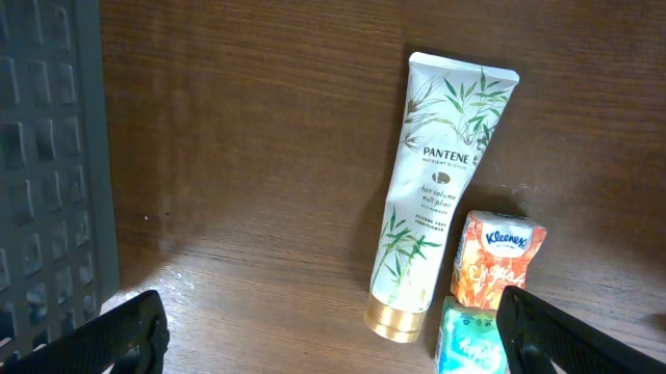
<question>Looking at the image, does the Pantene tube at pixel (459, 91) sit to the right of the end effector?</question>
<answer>Yes</answer>
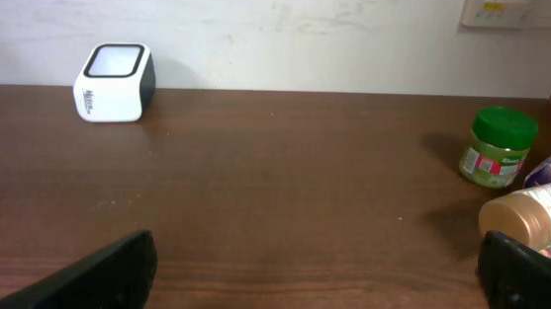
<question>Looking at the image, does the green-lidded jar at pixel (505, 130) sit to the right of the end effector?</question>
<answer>Yes</answer>
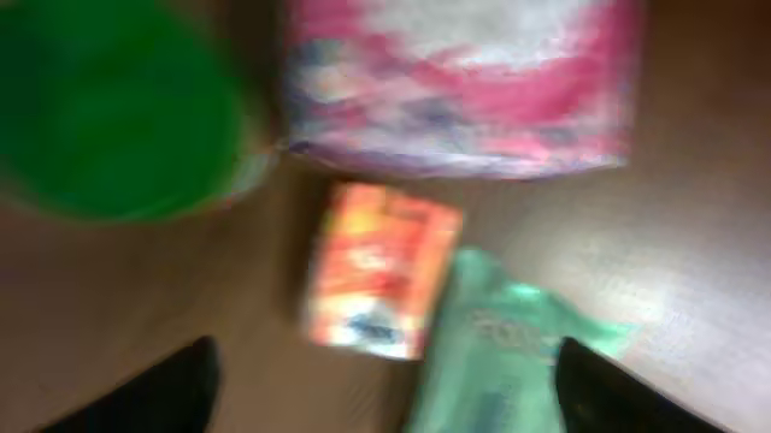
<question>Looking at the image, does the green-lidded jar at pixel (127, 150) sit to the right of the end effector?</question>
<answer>No</answer>
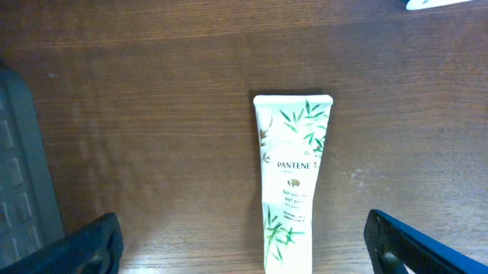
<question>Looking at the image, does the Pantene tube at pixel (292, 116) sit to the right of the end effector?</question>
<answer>Yes</answer>
